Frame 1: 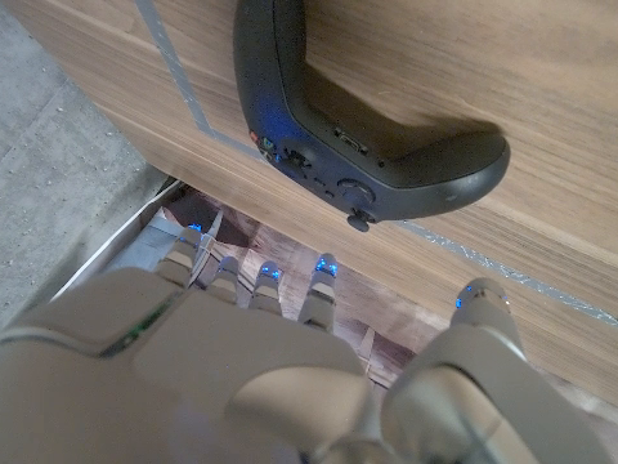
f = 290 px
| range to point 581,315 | 0.28 m |
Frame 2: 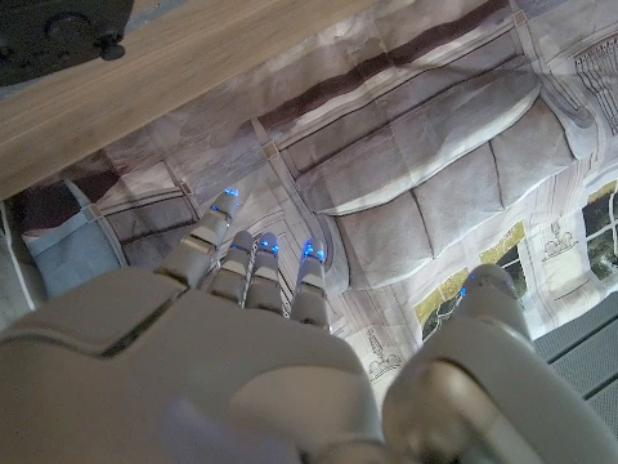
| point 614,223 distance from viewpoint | 0.78 m |
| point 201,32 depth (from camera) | 0.34 m |
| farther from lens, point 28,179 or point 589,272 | Point 589,272 |
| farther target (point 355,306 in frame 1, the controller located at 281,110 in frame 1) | Point 355,306 in frame 1 |
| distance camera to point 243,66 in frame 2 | 0.49 m |
